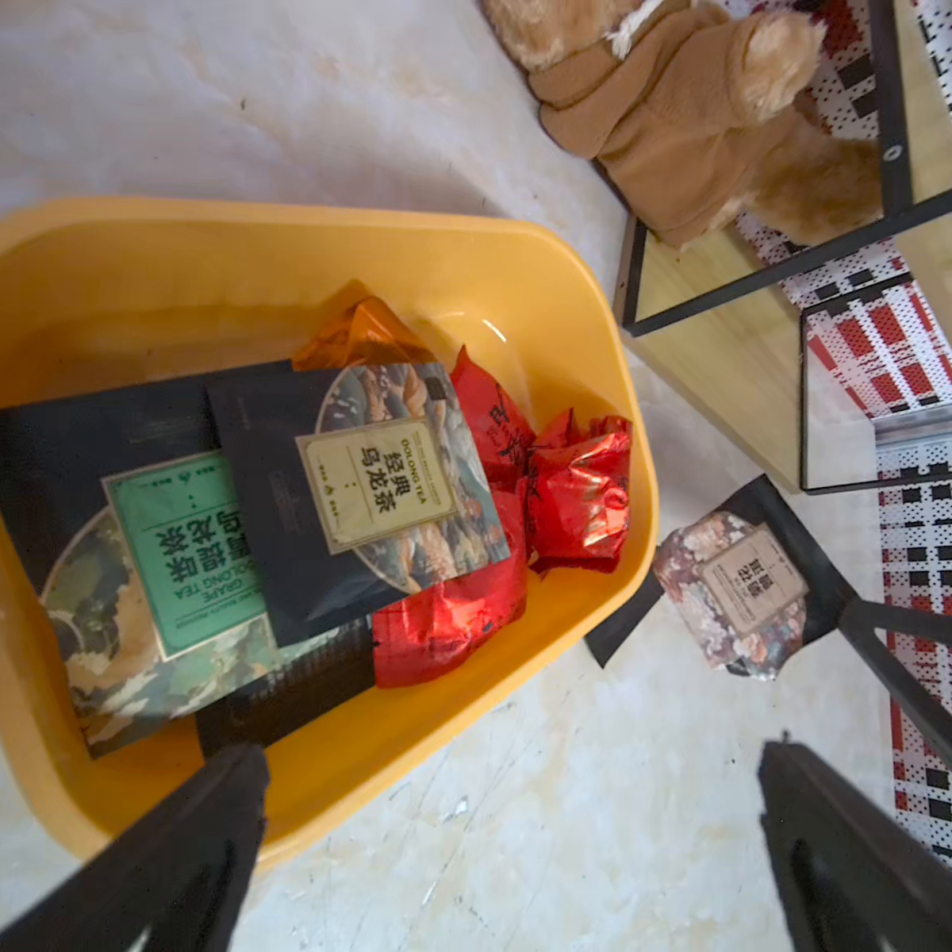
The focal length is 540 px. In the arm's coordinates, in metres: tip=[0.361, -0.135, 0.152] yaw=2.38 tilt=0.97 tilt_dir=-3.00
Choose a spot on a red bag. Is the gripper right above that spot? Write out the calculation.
Red bag: pixel (435, 626)
Spot straight below the gripper: (278, 698)
Offset right in the image ≈ 0.046 m
Offset up in the image ≈ 0.021 m
Image right, in the arm's axes = (cos(yaw), sin(yaw)) = (cos(2.38), sin(2.38)) = (-0.724, 0.690)
Image up, in the arm's axes = (-sin(yaw), cos(yaw)) = (-0.690, -0.724)
Move = offset right × image right + offset up × image up = 0.046 × (-0.724, 0.690) + 0.021 × (-0.690, -0.724) = (-0.048, 0.017) m
Goal = tip + move = (0.361, -0.135) + (-0.048, 0.017) = (0.313, -0.118) m
Length of the move = √((-0.048)² + 0.017²) = 0.051 m
Lined up (within 0.02 m)? 0.051 ≥ 0.02, so no
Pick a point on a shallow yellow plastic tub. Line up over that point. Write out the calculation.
Shallow yellow plastic tub: pixel (86, 295)
Spot straight below the gripper: (278, 698)
Offset right in the image ≈ -0.067 m
Offset up in the image ≈ 0.111 m
Image right, in the arm's axes = (cos(yaw), sin(yaw)) = (cos(2.38), sin(2.38)) = (-0.724, 0.690)
Image up, in the arm's axes = (-sin(yaw), cos(yaw)) = (-0.690, -0.724)
Move = offset right × image right + offset up × image up = -0.067 × (-0.724, 0.690) + 0.111 × (-0.690, -0.724) = (-0.028, -0.127) m
Goal = tip + move = (0.361, -0.135) + (-0.028, -0.127) = (0.333, -0.262) m
Length of the move = √((-0.028)² + (-0.127)²) = 0.130 m
Lined up before moving (within 0.02 m)? 0.130 ≥ 0.02, so no
